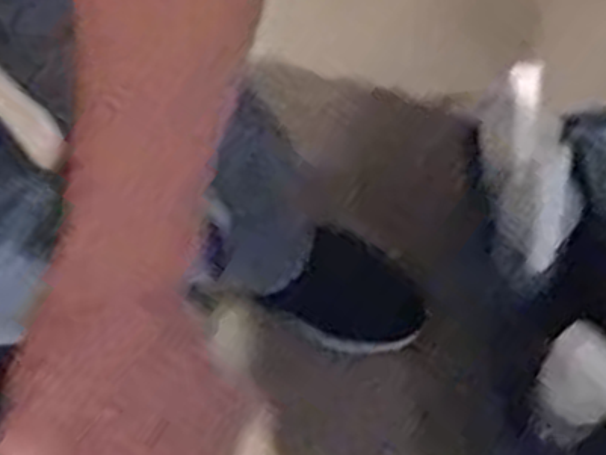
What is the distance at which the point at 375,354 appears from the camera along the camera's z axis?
0.985 metres

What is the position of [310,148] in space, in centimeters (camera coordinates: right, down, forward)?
(0.8, -6.8, 100.2)

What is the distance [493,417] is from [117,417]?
21.99 inches

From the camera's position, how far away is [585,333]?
2.507 feet

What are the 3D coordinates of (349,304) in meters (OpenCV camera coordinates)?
(0.041, 0.067, 0.992)

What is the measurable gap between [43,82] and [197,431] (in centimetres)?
34.7

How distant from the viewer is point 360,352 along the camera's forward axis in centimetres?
98.9

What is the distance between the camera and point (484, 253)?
3.167 feet

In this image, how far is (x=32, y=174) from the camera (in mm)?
900

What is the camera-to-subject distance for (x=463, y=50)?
1246 millimetres

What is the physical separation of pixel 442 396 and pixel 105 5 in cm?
64.9

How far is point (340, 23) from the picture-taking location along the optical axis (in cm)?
127.4

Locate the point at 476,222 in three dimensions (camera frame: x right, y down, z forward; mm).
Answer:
(149, -4, 972)

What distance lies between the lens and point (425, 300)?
975 mm

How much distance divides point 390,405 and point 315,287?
0.121 m

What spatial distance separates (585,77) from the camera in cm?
121.2
